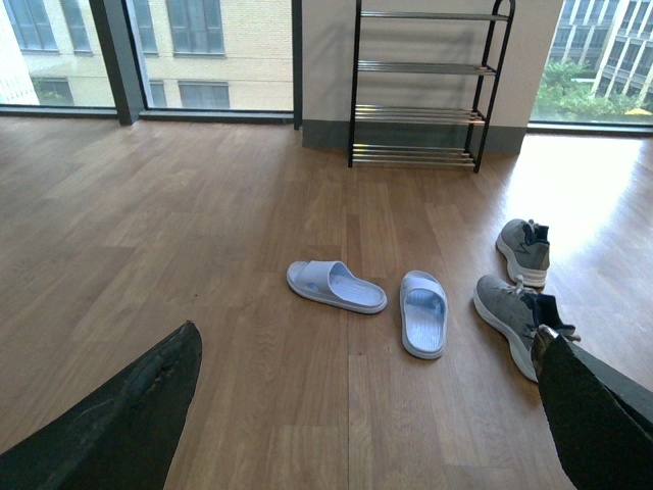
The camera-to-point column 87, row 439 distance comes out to 6.3 cm.
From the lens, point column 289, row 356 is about 74.1 cm away.
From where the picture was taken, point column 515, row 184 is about 141.7 cm away.
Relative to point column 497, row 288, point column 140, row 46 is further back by 112.6 cm.
